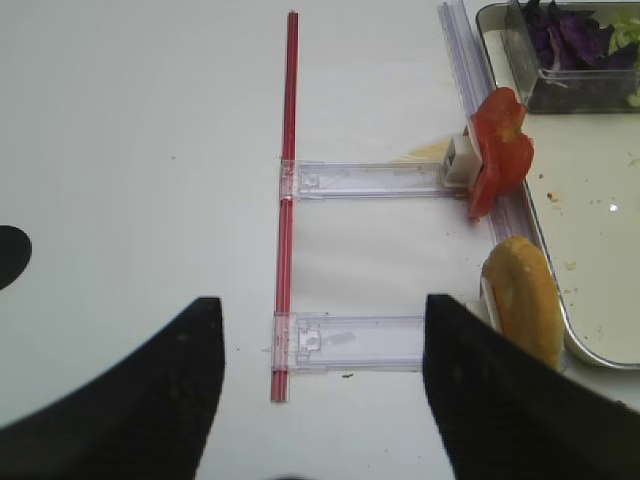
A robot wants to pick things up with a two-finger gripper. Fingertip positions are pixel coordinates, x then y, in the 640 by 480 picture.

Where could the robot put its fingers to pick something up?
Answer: [[435, 173], [535, 143]]

